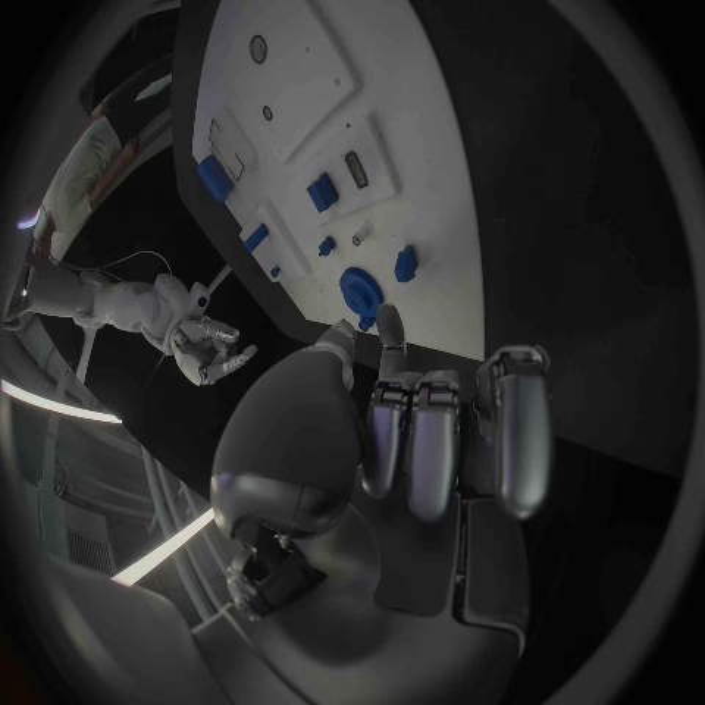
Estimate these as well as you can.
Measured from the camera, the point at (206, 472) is 116.3 cm away.
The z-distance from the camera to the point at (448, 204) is 11.7 cm.
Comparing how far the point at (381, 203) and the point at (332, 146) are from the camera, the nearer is the point at (332, 146).
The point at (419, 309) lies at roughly 21.5 cm from the camera.
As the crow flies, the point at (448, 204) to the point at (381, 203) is 5.8 cm.
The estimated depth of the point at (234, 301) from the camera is 147.7 cm.
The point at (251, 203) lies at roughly 25.5 cm from the camera.
